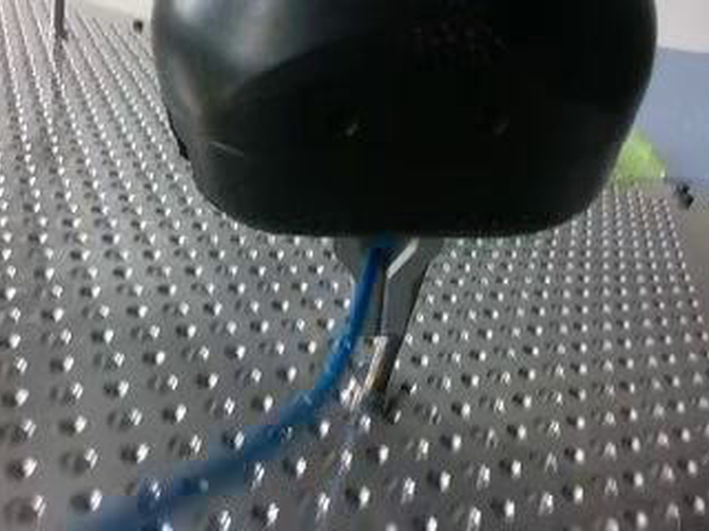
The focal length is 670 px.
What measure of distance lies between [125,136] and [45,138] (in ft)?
0.15

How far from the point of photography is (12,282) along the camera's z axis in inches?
9.40

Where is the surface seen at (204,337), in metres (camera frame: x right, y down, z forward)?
(-0.053, 0.026, 0.237)

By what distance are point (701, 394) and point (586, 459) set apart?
9.0cm

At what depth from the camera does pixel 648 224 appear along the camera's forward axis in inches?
19.21

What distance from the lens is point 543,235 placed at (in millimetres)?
415

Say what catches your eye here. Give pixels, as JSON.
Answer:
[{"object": "cable", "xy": [342, 355]}]

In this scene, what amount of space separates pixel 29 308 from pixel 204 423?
0.259 feet

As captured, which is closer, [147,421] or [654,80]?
[147,421]

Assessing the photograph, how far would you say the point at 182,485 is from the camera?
0.577 feet

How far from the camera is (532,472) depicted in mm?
216

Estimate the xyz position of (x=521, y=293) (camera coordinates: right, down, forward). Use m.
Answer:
(0.083, 0.014, 0.336)

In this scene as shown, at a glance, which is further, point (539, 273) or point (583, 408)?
point (539, 273)

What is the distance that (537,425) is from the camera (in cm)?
23.9

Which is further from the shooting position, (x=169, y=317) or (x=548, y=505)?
(x=169, y=317)

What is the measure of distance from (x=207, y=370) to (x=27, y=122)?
0.24 metres

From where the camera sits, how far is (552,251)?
396mm

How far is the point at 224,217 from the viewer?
328 mm
